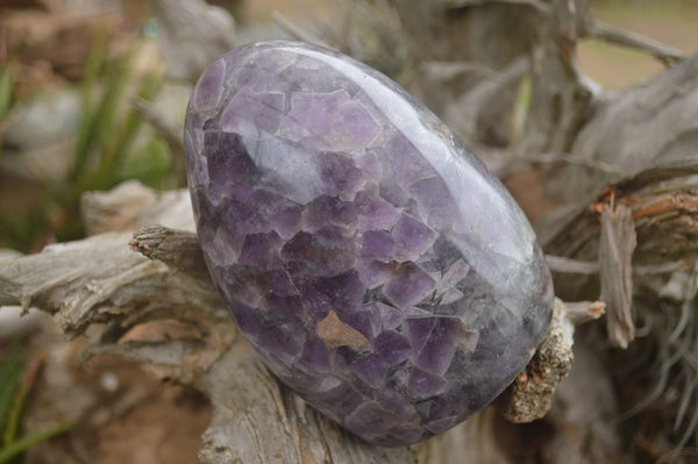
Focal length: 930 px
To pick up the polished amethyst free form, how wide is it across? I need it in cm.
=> 10.0cm
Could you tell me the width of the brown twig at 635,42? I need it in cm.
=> 0.7cm
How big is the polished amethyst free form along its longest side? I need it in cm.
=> 15.2cm
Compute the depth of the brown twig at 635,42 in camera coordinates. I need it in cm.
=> 44.1cm
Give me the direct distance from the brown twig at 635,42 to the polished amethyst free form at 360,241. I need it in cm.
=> 20.1cm
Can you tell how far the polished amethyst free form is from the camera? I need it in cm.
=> 32.1cm
